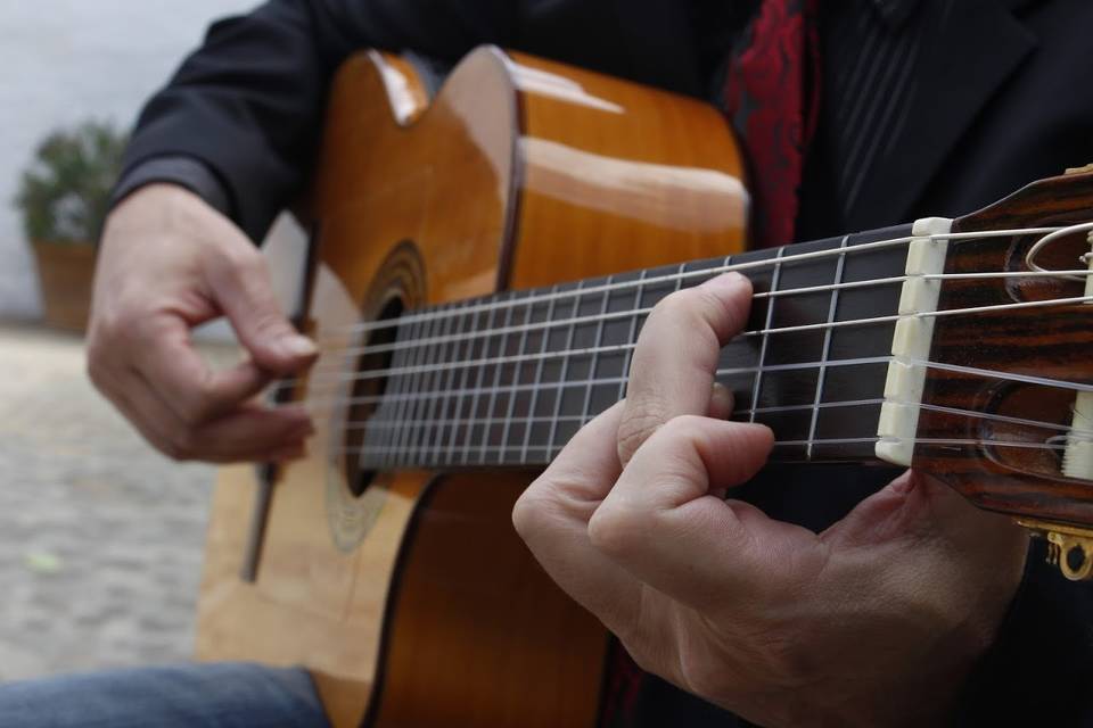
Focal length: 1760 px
- the fretboard camera depth: 0.447 meters.
- point (x=590, y=374) camera depth: 0.447 meters.
- point (x=173, y=395) camera depth: 0.605 meters.
- point (x=572, y=179) camera depth: 0.523 meters.
